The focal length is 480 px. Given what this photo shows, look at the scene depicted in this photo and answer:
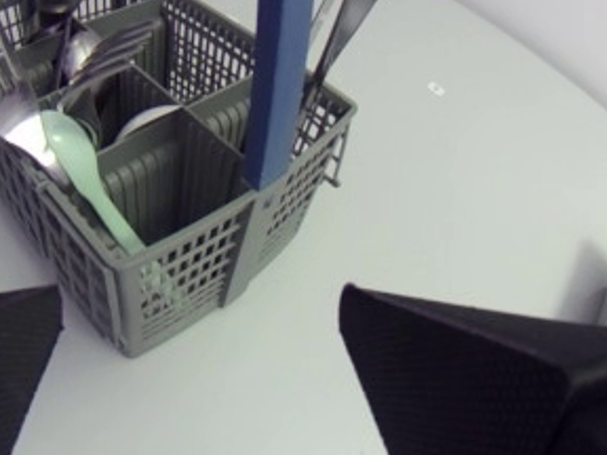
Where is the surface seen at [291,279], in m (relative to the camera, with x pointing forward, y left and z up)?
(0.313, 0.007, -0.034)

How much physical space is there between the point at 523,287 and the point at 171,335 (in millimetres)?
271

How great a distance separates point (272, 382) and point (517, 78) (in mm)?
494

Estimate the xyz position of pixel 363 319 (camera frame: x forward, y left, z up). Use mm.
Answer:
(98, -13, -19)

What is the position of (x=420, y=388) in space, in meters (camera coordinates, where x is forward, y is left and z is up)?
(0.078, -0.021, -0.028)

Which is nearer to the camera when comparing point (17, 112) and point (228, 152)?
point (17, 112)

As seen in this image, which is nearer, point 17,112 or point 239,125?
point 17,112

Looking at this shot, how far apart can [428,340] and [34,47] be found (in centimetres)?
25.8

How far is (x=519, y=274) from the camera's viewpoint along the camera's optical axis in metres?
0.364

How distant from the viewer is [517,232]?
1.283 ft

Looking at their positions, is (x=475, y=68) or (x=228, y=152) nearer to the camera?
(x=228, y=152)

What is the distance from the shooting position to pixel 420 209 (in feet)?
1.239

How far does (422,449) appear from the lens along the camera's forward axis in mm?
77

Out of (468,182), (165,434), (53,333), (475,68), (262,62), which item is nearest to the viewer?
(53,333)

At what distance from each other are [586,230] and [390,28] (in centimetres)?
32.8

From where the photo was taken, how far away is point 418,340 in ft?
0.261

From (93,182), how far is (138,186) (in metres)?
0.031

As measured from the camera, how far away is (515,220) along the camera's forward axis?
400 millimetres

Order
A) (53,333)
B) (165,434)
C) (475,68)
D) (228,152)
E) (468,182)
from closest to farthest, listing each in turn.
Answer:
1. (53,333)
2. (228,152)
3. (165,434)
4. (468,182)
5. (475,68)

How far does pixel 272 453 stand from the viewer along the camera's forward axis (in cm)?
24.5

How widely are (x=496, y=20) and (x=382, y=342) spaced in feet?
2.347

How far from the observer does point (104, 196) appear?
0.199m

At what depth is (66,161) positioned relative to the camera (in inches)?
6.95
